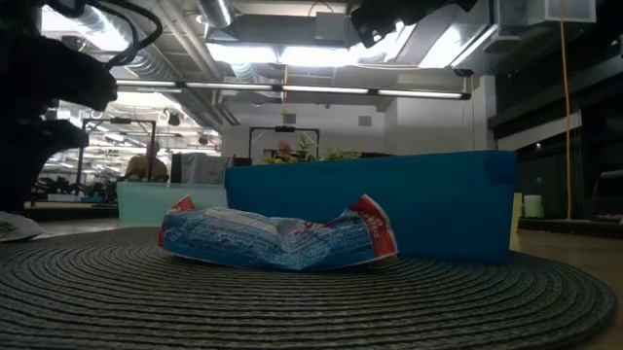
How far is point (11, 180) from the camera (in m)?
0.267
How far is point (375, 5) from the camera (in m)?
0.364
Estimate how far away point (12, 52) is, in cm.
23.8
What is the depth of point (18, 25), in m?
0.251
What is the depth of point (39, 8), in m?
0.284
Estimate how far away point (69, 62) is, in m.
0.247
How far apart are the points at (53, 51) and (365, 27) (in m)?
0.383
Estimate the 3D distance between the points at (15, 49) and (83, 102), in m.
0.056
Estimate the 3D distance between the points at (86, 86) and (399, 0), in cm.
33.3
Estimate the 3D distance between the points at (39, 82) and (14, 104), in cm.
2.8
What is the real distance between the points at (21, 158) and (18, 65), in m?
0.081
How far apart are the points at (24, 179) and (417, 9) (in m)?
0.434
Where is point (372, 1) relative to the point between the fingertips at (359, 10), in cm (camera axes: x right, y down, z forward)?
1.3, -0.5, -1.0
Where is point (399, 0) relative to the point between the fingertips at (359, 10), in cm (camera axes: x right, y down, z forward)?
4.6, -1.0, -0.2
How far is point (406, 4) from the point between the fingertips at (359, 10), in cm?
5.5
